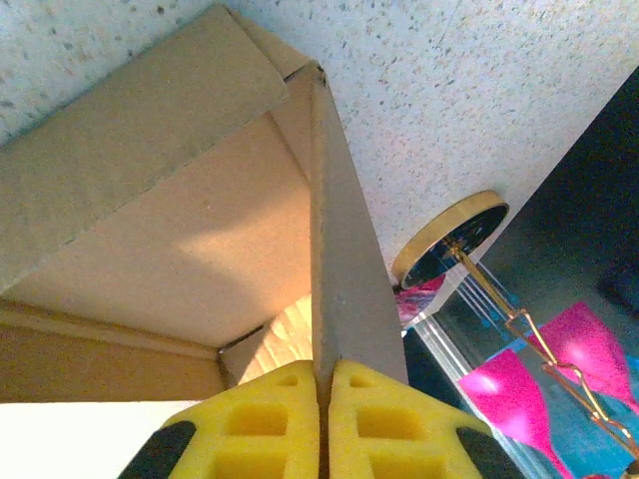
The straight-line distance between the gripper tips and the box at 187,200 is 13.1 centimetres.
